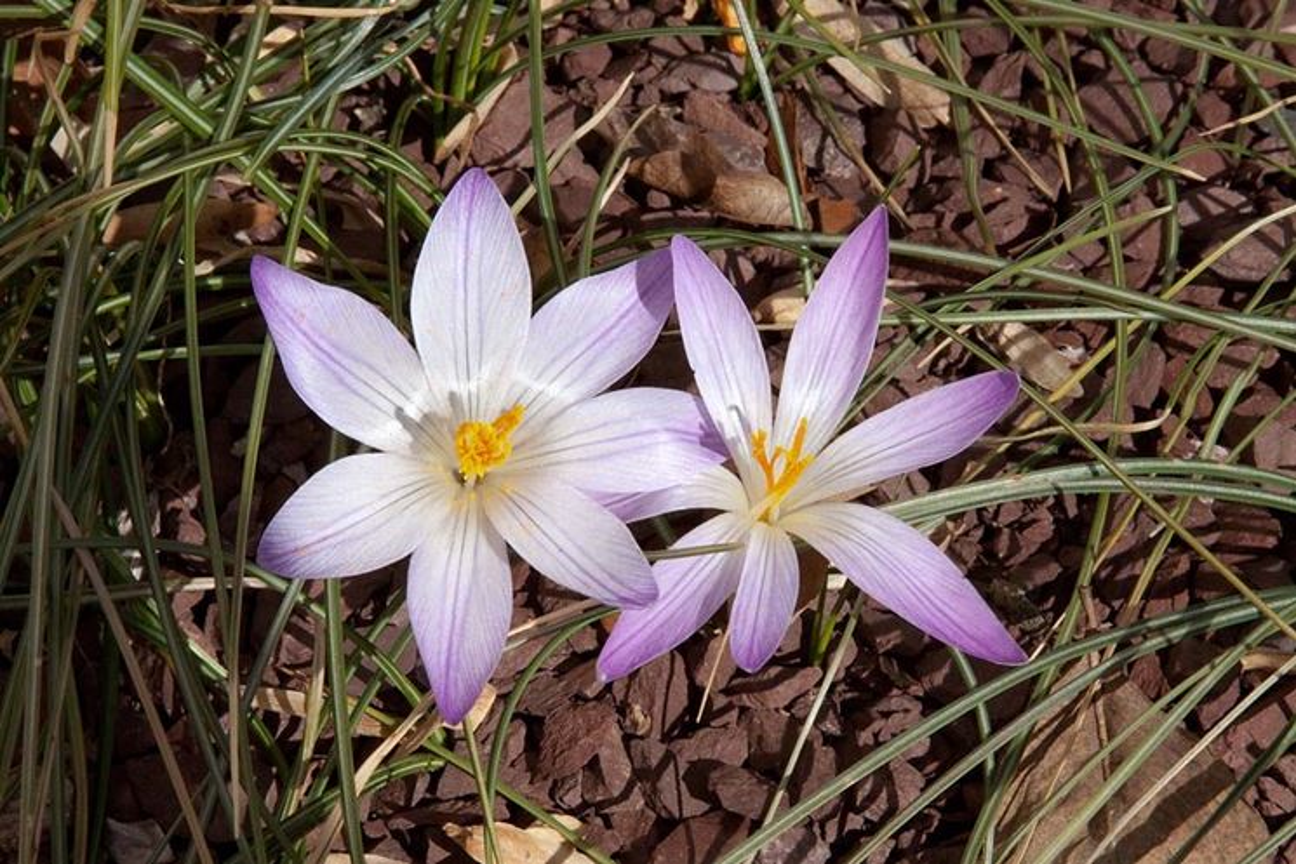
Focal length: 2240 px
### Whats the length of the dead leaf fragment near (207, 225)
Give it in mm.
Probably 25 mm.

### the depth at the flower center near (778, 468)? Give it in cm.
28.5 cm.

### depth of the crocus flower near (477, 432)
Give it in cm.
Somewhere near 27.2 cm.

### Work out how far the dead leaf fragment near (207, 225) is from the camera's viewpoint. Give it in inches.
Around 12.8 in.

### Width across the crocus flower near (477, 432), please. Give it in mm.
Approximately 64 mm.

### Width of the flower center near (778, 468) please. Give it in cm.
roughly 0.6 cm

